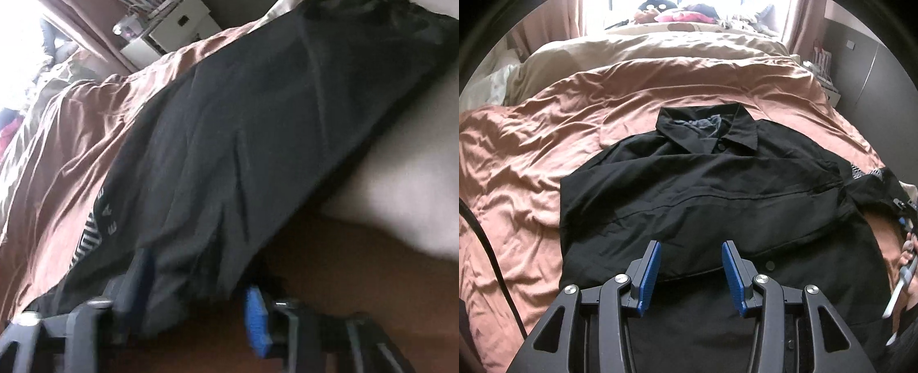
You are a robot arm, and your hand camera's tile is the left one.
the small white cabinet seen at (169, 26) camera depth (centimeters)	106.4
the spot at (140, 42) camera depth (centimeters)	104.7
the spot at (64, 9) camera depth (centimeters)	93.0
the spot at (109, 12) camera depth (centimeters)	108.4
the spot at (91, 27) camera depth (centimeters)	105.3
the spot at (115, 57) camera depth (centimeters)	119.6
